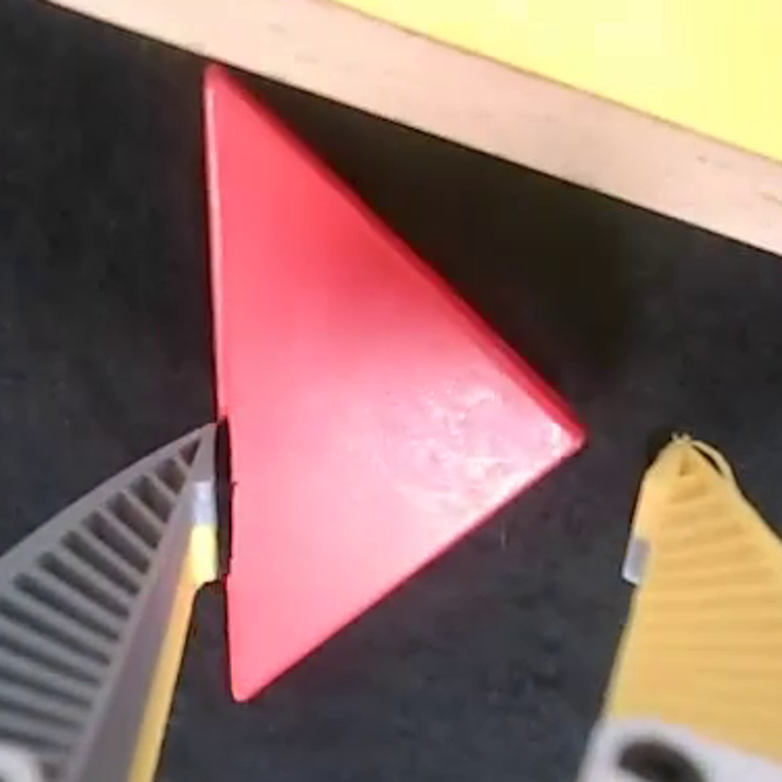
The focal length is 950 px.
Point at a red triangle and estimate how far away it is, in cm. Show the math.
Pixel: (347, 397)
Opposite edges: (214, 385), (533, 370)
Size in the image = √((533 - 214)² + (385 - 370)²) = 319 px
True size ≈ 4.1 cm
Distance from the camera = focal length × true size / size in the image = 950 × 4.1 / 319 = 12.2 cm
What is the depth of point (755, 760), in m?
0.065
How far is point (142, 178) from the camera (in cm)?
12.0
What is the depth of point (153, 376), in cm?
13.1
